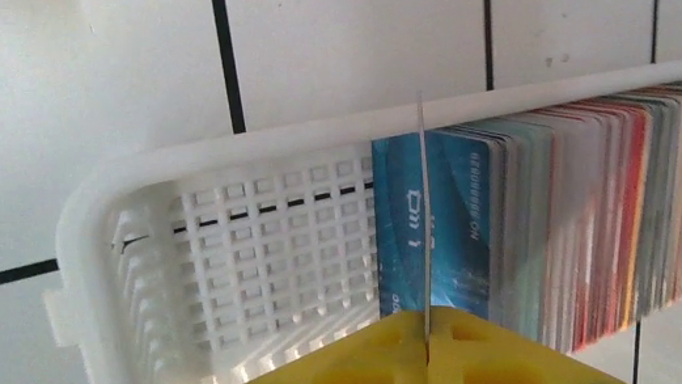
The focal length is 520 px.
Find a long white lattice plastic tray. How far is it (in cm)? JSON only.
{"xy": [217, 258], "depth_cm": 17.0}
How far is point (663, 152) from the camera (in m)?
0.183
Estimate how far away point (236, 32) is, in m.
0.160
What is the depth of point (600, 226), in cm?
17.5
